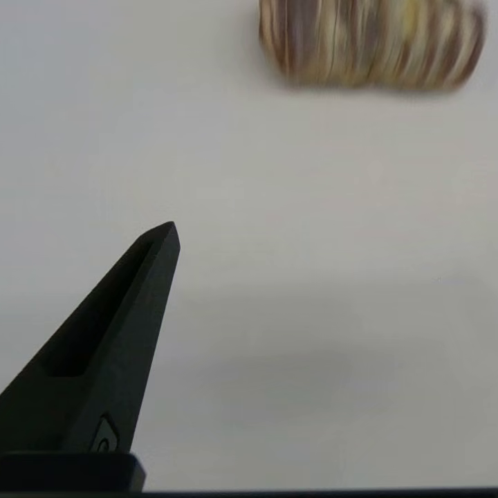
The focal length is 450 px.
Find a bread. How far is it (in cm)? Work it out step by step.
Position in the image: (371, 43)
Edge pixels: (261, 46), (483, 46)
Span in the image = 483 - 261 = 222 px
Physical span ≈ 15.0 cm
Depth = focal length * physical span / span in the image = 450 * 15.0 / 222 = 30.4 cm
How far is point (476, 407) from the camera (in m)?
0.338
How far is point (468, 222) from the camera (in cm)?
33.8
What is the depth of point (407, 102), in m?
0.333
